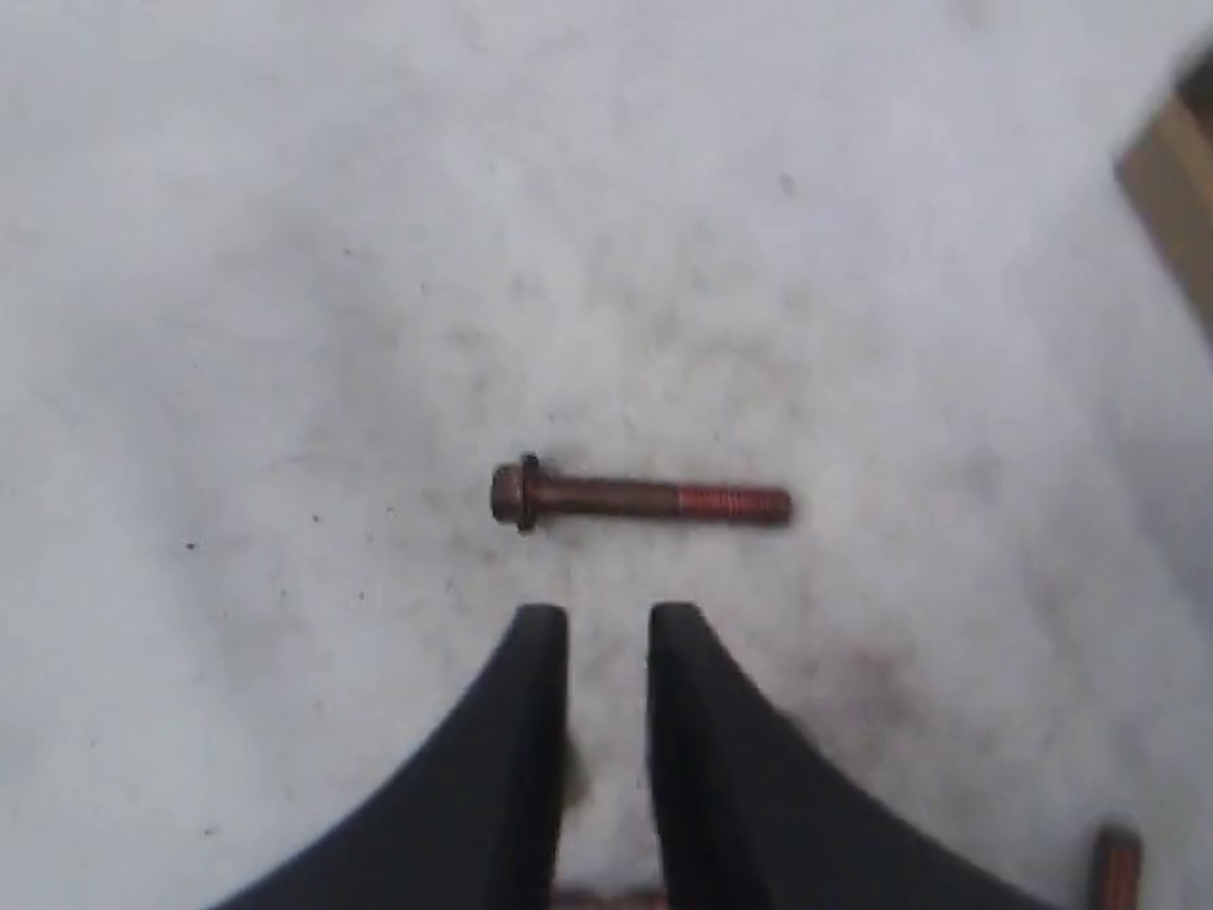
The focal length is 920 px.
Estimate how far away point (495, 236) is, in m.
0.243
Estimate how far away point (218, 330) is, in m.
0.264
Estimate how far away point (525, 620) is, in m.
0.108
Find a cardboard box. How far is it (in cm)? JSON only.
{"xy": [1164, 169], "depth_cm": 17.7}
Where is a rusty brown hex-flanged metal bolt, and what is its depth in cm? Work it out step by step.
Pixel: (527, 493)
Edge pixels: (491, 493), (752, 486)
Size in pixels = sqrt((752 - 491)^2 + (493 - 486)^2) = 261 px
Physical size: about 6.4 cm
Distance from the camera = focal length * physical size / size in pixels = 920 * 6.4 / 261 = 22.6 cm
